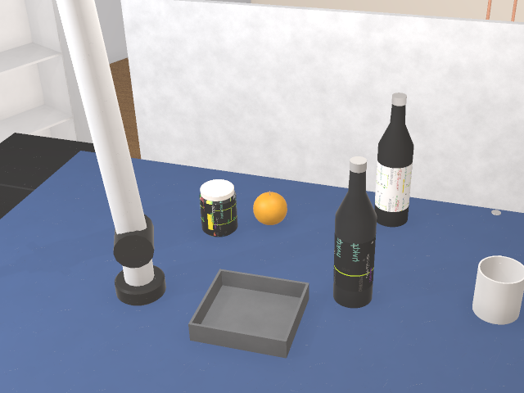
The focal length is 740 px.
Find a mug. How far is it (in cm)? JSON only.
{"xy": [498, 295], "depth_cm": 132.7}
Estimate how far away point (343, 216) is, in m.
1.325
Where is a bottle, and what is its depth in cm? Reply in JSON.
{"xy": [354, 241], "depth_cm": 133.3}
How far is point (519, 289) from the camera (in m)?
1.326
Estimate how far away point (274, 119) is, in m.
2.164
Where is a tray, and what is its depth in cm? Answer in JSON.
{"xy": [250, 313], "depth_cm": 140.4}
